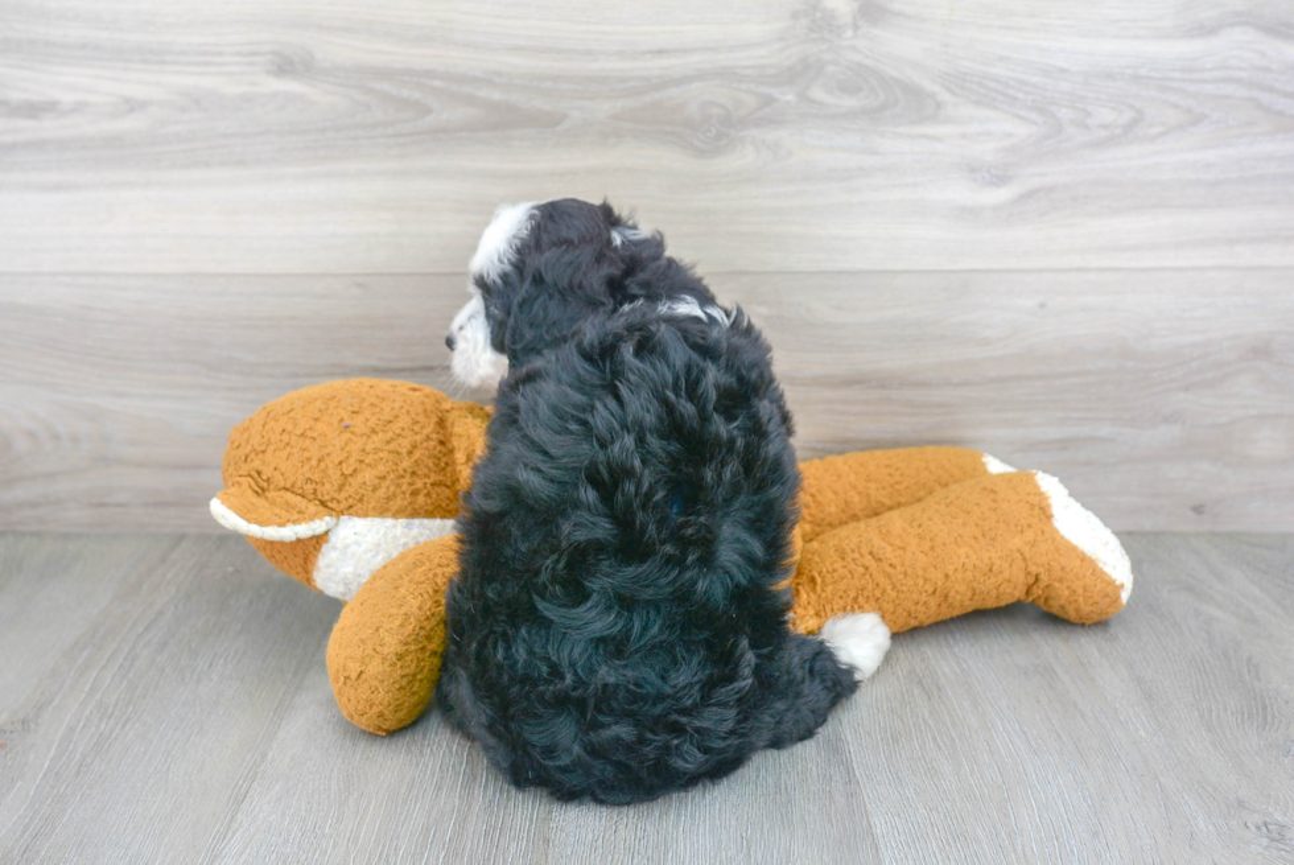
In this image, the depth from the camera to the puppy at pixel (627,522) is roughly 496 millimetres.
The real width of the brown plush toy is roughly 172 millimetres.
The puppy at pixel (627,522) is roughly 148 millimetres across.
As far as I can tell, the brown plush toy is 620 millimetres from the camera.
